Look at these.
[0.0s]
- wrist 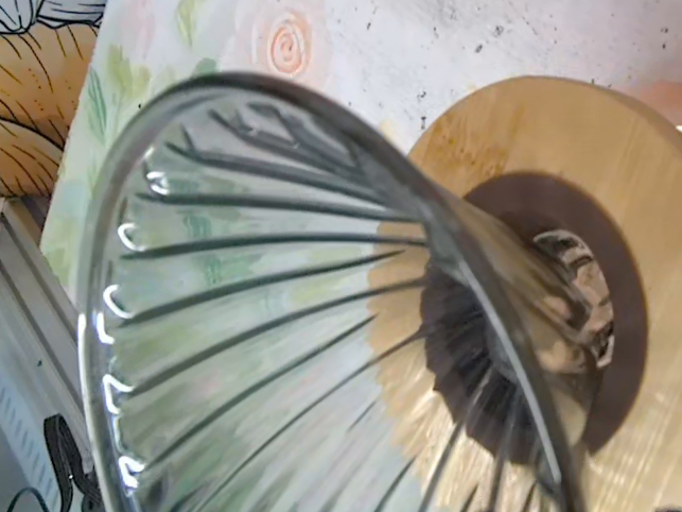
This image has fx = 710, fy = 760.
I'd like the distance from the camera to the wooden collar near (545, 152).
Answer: 14.8 centimetres.
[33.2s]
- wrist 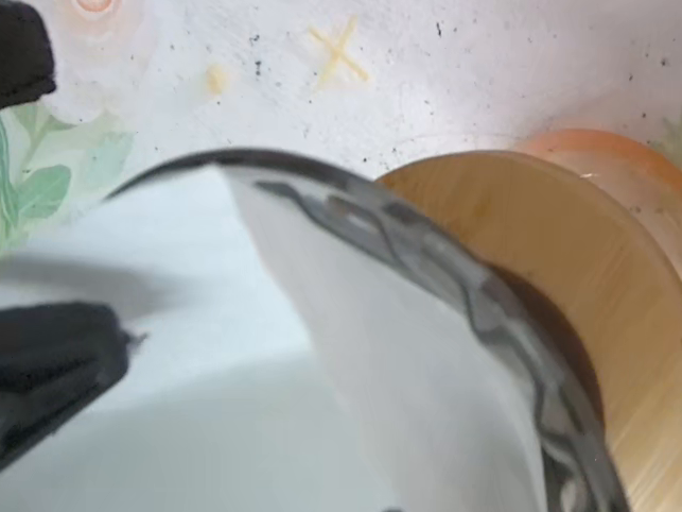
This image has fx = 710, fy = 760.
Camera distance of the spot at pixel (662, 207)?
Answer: 20.5 centimetres.
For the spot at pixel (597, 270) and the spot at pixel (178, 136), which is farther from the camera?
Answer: The spot at pixel (178, 136).
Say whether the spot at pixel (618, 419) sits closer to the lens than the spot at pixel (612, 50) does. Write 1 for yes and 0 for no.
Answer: 1
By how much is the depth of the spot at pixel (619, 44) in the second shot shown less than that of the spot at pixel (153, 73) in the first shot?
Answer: 26.4 centimetres.
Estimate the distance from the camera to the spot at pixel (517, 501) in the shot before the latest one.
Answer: 13.7 centimetres.
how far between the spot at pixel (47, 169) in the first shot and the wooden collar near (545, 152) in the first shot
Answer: 55.6 centimetres.
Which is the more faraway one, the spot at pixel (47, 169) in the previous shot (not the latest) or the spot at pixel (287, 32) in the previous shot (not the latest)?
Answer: The spot at pixel (47, 169) in the previous shot (not the latest).
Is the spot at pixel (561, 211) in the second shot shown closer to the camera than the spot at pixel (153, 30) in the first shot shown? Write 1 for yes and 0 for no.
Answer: 1
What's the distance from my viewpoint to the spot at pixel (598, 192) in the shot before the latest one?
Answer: 13.9 centimetres.
